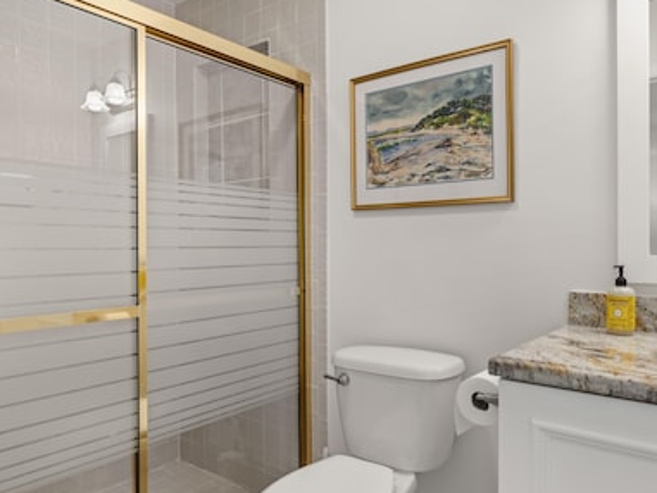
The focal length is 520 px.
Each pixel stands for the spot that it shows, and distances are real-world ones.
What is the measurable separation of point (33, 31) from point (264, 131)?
835mm

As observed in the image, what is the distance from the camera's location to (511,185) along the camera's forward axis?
1642 mm

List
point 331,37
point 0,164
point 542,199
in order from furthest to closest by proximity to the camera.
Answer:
point 331,37
point 542,199
point 0,164

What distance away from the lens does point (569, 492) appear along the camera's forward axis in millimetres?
1031

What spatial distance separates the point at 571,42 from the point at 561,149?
0.32 meters

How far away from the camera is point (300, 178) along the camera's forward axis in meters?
2.19

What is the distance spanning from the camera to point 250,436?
203 cm

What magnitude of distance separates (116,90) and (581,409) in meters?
1.48

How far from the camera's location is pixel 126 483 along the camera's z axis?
163cm

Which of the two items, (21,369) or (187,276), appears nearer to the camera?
(21,369)

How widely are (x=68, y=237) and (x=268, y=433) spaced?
3.59 feet

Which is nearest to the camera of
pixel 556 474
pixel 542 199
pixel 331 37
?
pixel 556 474

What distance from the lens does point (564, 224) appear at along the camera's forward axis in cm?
155

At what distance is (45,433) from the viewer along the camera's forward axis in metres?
1.43

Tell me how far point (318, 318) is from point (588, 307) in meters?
1.07

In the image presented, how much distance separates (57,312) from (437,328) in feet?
3.86

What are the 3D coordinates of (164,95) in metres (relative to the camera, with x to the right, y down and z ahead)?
(-0.52, -0.48, 1.70)

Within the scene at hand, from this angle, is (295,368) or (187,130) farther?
(295,368)

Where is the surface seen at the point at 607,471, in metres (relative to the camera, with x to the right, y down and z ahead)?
(0.54, 0.44, 0.99)

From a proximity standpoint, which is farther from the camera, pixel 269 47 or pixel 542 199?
pixel 269 47

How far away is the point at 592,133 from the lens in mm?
1495

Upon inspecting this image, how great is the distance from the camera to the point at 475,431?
173 centimetres

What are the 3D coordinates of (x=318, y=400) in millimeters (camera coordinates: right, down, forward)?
(-39, 642, 2174)
